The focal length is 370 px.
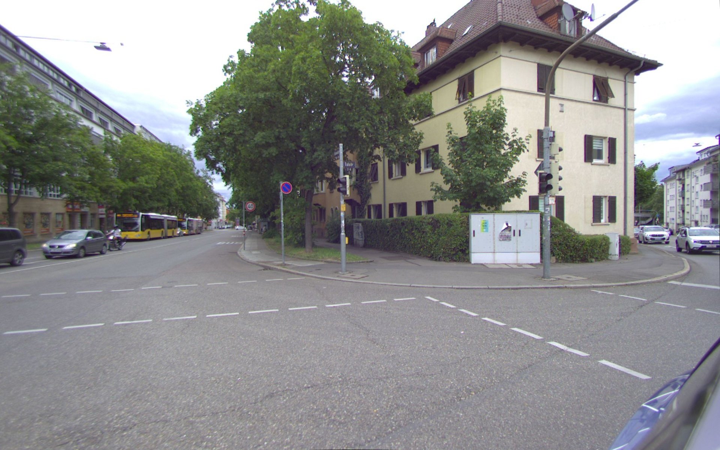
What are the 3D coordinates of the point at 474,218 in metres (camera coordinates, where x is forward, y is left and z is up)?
(12.84, -4.10, 0.07)

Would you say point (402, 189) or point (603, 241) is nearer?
point (603, 241)

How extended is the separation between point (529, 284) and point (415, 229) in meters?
6.55

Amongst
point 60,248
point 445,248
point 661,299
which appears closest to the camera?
point 661,299

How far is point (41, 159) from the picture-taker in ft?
86.1

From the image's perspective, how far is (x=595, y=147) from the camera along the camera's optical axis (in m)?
20.3

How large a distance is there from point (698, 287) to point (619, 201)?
11846 mm

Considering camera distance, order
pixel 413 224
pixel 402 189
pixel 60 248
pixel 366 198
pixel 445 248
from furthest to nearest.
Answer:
pixel 366 198 → pixel 402 189 → pixel 60 248 → pixel 413 224 → pixel 445 248

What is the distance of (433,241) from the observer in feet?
45.2

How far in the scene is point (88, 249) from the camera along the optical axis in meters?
20.1

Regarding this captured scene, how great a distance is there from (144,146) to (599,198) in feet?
181

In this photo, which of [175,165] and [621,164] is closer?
[621,164]

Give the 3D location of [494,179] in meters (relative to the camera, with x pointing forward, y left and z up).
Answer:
(13.87, -5.19, 1.46)

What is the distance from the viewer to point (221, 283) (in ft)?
33.3

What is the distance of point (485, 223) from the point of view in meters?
12.8

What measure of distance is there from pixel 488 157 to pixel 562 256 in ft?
13.8

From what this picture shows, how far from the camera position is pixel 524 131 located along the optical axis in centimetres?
1650

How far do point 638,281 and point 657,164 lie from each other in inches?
743

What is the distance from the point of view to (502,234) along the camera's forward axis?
1275 cm

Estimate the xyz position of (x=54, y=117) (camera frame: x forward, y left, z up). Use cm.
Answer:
(2641, 2135, 702)

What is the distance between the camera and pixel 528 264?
12.1 metres

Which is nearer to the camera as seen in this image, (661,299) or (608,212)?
(661,299)

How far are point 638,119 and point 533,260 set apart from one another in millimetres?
12876
